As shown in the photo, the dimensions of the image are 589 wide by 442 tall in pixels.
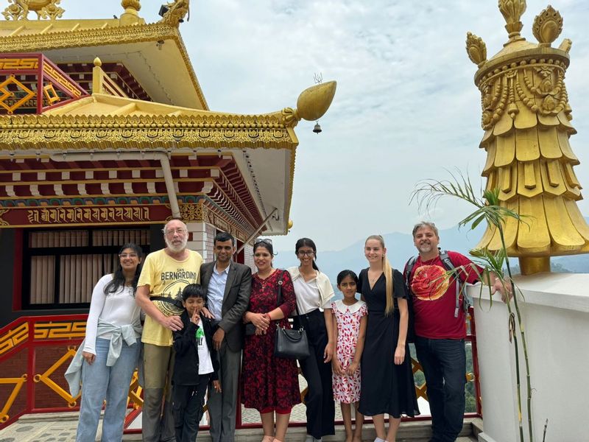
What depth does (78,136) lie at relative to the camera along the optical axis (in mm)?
4867

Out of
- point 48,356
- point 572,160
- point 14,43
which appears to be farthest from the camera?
point 14,43

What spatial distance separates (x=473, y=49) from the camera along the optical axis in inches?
143

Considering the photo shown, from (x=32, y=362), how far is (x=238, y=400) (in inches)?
104

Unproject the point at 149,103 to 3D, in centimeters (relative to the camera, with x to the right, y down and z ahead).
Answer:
(-226, -184, 626)

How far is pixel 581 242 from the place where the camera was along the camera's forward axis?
124 inches

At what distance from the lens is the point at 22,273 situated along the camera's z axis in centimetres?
634

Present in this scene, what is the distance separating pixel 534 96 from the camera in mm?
3359

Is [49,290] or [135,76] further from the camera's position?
[135,76]

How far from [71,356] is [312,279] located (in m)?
3.10

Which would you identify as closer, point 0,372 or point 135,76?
point 0,372

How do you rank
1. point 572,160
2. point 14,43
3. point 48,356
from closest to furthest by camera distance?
1. point 572,160
2. point 48,356
3. point 14,43

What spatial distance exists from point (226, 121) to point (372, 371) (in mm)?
3326

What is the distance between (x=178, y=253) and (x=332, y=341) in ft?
5.21

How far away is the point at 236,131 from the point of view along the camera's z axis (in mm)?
4965

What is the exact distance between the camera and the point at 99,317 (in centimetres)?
345

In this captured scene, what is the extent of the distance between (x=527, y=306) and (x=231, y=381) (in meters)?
2.53

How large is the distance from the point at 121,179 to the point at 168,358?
335 cm

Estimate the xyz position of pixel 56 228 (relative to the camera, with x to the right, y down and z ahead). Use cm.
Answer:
(-380, 12, 639)

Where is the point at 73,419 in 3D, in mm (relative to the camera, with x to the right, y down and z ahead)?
(-2599, 2331, 4707)

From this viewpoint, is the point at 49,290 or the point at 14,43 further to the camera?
the point at 14,43

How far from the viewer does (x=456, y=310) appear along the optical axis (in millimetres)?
3510

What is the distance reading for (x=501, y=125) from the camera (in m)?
3.49
